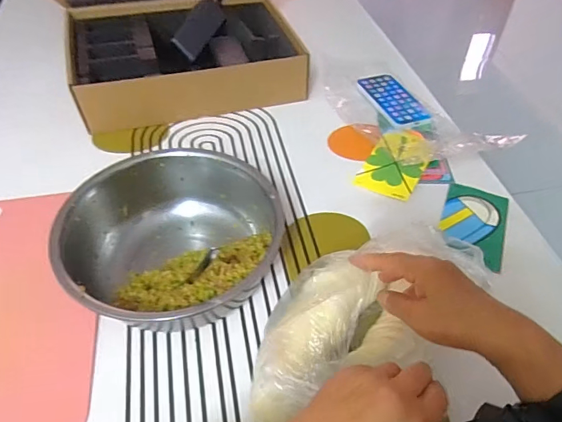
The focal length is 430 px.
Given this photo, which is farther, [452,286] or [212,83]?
[212,83]

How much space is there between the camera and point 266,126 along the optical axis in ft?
2.345

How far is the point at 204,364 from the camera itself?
1.419 ft

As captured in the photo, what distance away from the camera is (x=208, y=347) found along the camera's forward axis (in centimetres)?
44.4

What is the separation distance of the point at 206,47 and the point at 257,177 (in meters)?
0.378

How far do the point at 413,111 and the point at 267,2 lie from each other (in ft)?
1.156

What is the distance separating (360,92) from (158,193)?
1.372 feet

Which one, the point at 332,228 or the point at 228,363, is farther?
the point at 332,228

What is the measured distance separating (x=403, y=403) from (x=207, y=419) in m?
0.220

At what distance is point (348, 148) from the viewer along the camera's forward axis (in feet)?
2.172

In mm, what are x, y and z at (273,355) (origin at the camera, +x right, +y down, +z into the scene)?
(-6, 125, 365)

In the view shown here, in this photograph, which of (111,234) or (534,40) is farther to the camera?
(534,40)

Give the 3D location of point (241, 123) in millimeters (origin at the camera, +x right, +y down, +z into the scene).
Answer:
(-62, -141, 715)

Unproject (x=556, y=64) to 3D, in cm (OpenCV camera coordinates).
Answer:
(98.7, -52.5, 149.0)

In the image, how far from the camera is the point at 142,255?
52.6 cm

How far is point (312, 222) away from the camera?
0.560 m

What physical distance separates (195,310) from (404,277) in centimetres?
20.1

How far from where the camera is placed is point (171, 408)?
1.324 feet

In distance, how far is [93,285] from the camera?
479mm

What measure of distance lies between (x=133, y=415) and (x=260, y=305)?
0.161 m

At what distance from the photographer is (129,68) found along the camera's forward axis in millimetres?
724

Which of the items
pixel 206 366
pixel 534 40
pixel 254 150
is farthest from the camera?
pixel 534 40

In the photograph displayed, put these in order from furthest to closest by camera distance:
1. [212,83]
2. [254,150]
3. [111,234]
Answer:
1. [212,83]
2. [254,150]
3. [111,234]
